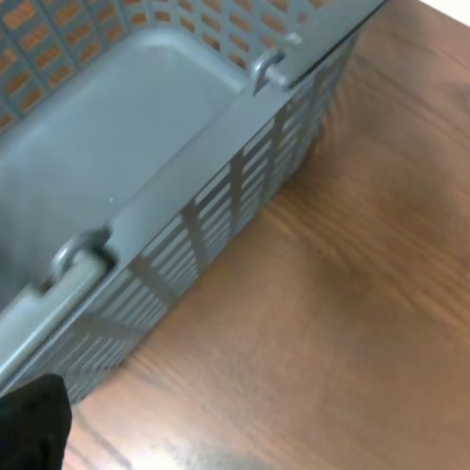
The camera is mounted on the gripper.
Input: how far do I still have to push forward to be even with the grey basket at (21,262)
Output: Approx. 27.6cm.
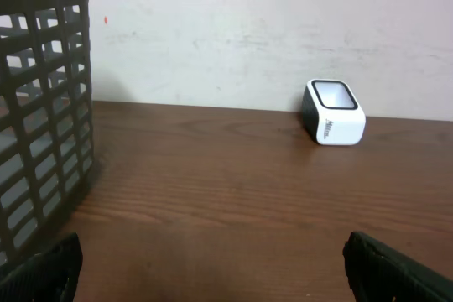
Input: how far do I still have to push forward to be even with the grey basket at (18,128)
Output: Approx. 11.3cm.
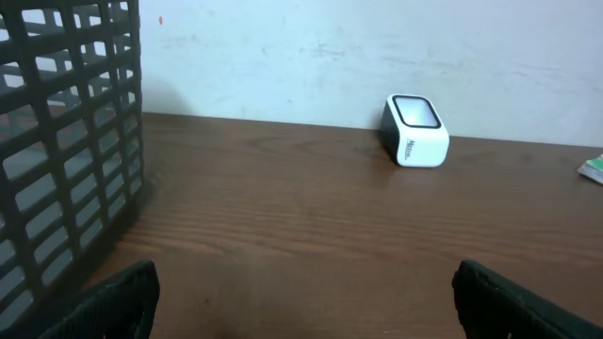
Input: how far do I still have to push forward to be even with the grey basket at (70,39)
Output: Approx. 13.1cm.
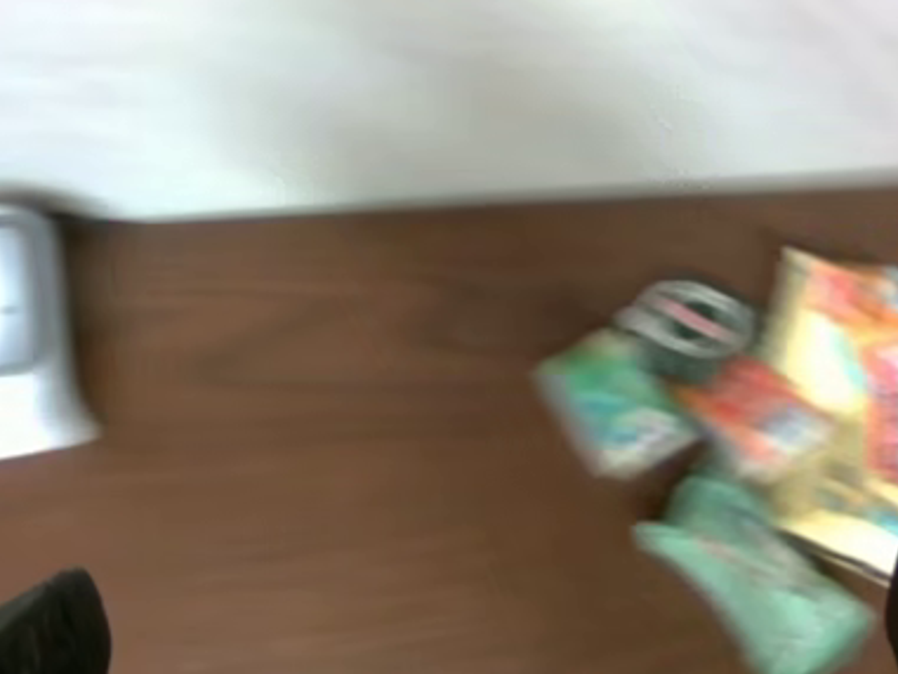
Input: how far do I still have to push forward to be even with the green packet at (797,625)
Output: Approx. 23.2cm.
